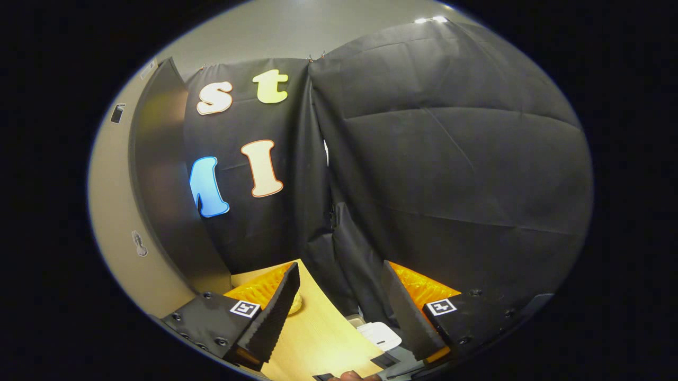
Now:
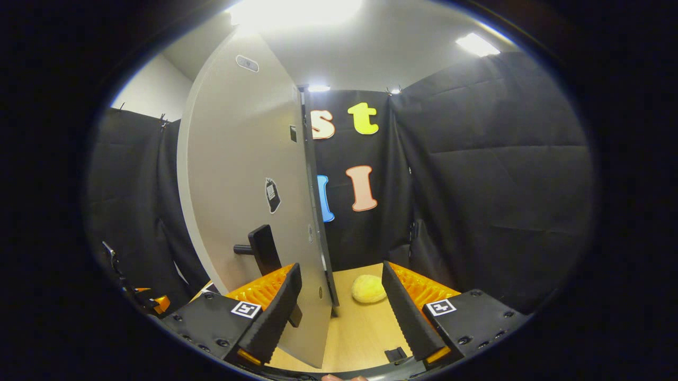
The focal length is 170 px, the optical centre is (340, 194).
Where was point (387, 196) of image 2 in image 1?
[298, 176]
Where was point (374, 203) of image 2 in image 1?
[279, 185]
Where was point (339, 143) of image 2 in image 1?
[235, 116]
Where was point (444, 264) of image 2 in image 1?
[376, 258]
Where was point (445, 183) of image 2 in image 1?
[365, 155]
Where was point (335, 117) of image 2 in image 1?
[235, 88]
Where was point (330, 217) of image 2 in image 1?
[224, 207]
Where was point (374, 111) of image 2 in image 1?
[285, 77]
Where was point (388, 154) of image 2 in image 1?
[299, 125]
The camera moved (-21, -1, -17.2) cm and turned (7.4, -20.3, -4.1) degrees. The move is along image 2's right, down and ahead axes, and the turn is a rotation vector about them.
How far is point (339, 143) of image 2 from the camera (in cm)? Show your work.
Match in image 1: (235, 116)
Lens distortion: too large to triangulate
Depth ≈ 96.1 cm
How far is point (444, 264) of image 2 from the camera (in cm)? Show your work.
Match in image 1: (376, 258)
Lens distortion: too large to triangulate
Depth ≈ 74.4 cm
